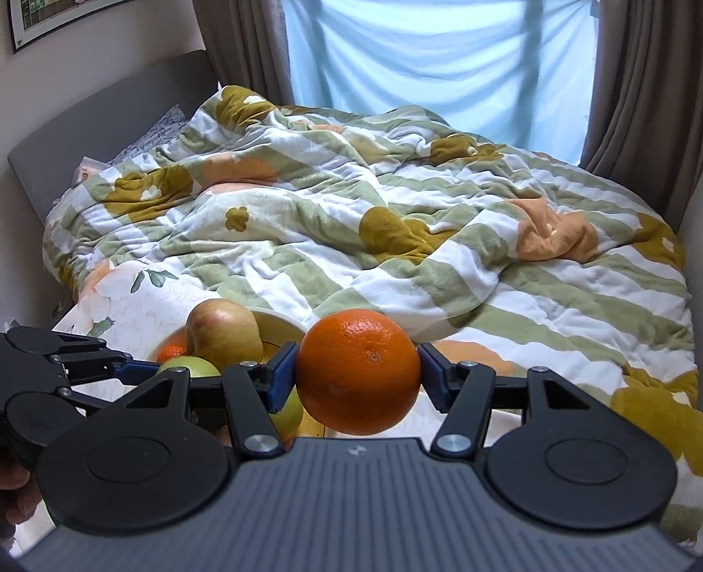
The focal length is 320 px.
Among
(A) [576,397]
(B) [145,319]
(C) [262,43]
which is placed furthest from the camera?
(C) [262,43]

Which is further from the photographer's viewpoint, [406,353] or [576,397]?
[406,353]

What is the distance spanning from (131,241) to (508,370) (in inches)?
36.39

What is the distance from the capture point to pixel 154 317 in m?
0.322

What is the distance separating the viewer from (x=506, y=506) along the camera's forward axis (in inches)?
1.51

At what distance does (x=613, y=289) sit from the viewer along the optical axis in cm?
49.5

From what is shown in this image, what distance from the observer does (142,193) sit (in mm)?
852

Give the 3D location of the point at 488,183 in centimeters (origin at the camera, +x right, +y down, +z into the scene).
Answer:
(32.8, -21.4, 74.5)

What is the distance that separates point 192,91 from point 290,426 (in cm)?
160.9

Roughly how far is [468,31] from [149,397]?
1.330 metres

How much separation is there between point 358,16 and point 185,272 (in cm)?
118.8

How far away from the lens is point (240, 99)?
957mm

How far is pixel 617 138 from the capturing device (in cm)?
74.4

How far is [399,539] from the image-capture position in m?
0.034

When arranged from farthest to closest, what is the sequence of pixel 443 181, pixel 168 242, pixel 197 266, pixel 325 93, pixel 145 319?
1. pixel 325 93
2. pixel 443 181
3. pixel 168 242
4. pixel 197 266
5. pixel 145 319

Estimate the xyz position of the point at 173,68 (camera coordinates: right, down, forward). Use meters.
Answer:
(-0.844, -0.935, 1.133)

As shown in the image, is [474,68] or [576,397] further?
[474,68]

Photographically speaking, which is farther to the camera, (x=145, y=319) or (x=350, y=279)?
(x=350, y=279)

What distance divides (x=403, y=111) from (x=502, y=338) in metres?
0.897

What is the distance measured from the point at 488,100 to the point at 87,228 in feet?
4.798

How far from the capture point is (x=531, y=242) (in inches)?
22.88

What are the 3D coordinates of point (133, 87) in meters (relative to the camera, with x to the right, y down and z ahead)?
(-0.950, -0.782, 0.998)

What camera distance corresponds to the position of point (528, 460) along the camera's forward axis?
4.7cm
